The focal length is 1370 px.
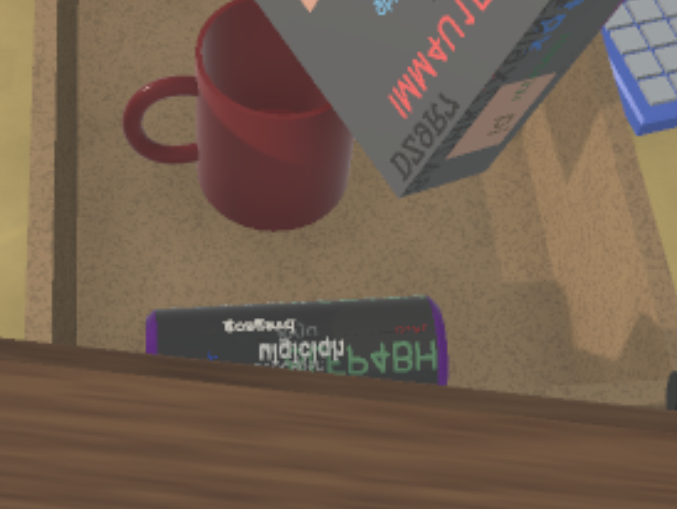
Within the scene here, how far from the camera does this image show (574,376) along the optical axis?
66.7 centimetres

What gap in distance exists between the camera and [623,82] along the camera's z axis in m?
0.756

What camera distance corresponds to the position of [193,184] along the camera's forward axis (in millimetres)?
711

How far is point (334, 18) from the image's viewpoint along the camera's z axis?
1.952 feet

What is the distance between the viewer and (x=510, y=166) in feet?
2.403

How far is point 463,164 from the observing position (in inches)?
23.81

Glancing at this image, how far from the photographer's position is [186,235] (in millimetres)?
693

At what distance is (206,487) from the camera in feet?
0.839
